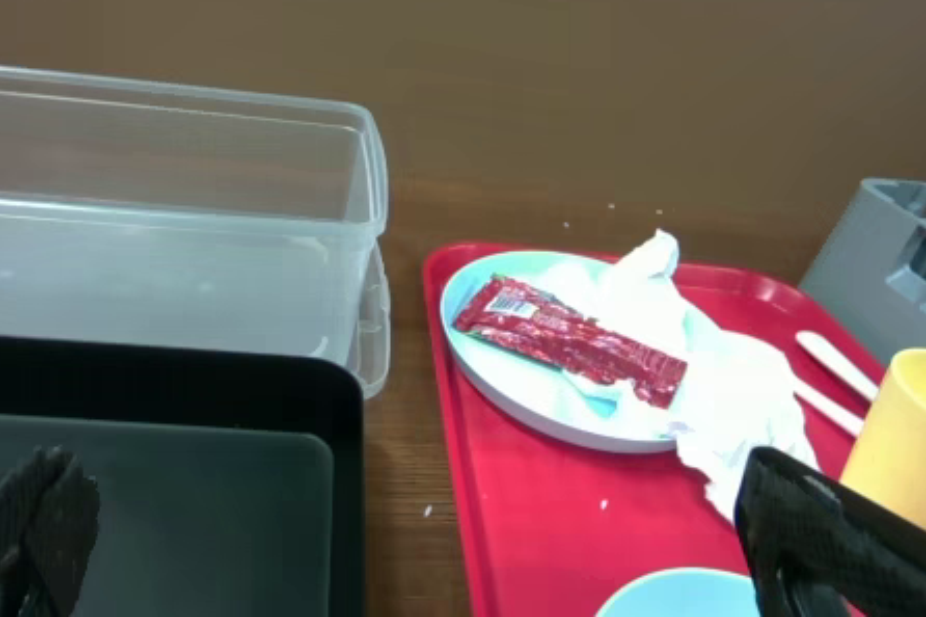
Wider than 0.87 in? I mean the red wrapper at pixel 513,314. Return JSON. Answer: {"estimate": true}
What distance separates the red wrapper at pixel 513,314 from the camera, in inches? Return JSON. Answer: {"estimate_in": 16.3}
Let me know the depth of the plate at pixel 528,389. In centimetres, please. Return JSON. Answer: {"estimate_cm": 38.3}
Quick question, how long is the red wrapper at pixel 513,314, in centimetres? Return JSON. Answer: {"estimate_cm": 13.3}
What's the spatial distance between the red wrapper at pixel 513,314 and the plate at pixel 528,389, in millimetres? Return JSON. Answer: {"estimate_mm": 51}
